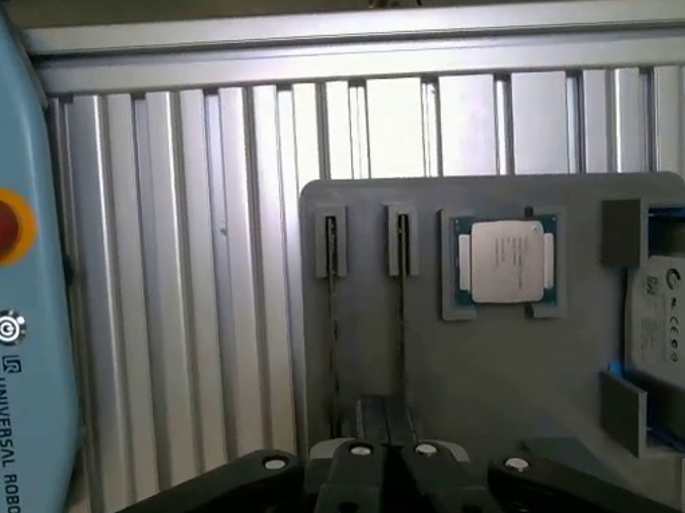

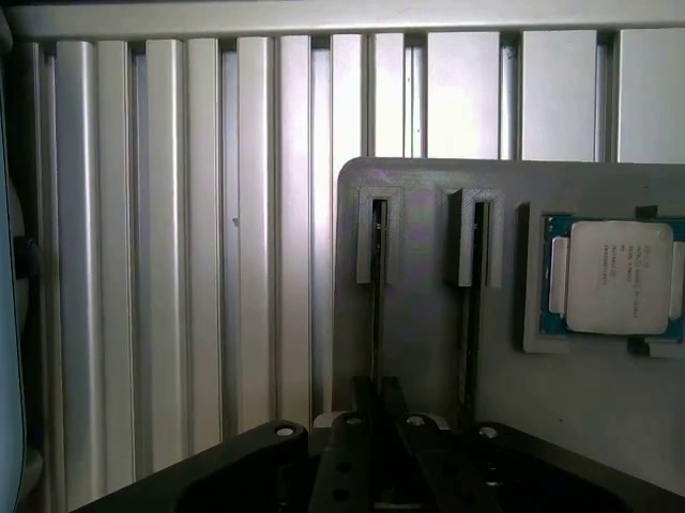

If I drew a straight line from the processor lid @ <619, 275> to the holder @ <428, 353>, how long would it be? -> 7.6 cm
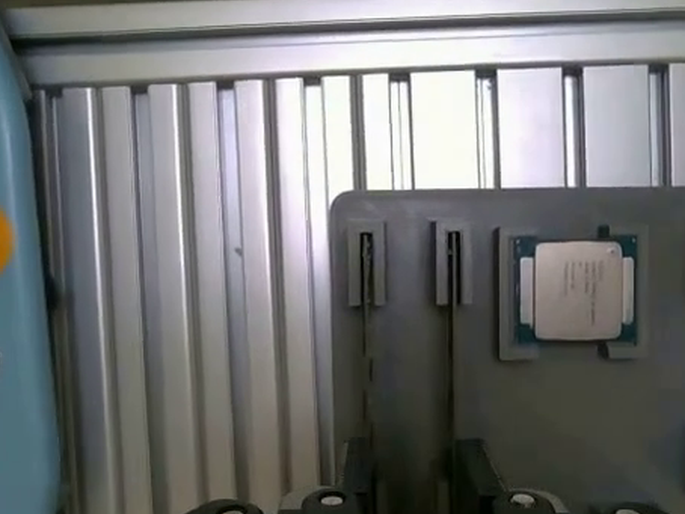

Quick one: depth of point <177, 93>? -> 28.1 cm
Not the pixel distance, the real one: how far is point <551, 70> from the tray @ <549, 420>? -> 16.0 cm
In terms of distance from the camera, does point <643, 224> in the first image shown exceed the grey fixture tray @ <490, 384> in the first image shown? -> No
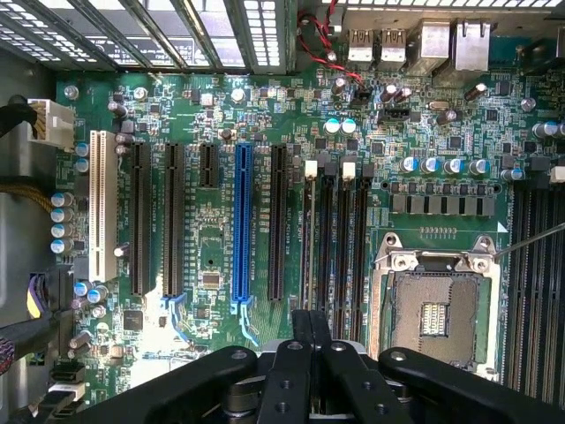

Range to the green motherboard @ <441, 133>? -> 20.4 cm
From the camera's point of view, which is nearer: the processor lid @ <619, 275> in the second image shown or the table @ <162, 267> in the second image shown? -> The processor lid
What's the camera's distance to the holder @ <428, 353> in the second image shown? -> 17.1 cm
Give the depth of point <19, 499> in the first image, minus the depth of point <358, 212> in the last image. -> 5.6 cm
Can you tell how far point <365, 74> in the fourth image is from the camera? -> 20.2 cm
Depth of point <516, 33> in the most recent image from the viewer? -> 18.5 cm
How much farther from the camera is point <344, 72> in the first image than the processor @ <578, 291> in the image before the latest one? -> 3.8 cm
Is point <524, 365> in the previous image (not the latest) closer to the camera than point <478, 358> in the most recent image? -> No
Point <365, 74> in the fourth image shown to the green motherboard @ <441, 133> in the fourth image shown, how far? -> 5.7 cm
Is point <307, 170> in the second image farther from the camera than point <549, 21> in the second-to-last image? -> No
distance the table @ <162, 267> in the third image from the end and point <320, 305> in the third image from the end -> 7.2 cm
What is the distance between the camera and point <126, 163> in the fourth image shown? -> 20.7 cm
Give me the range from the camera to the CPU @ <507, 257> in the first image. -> 27.1 cm
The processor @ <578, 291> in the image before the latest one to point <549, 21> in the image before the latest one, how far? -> 12.6 cm
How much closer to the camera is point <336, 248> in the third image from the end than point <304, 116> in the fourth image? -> 2.9 cm
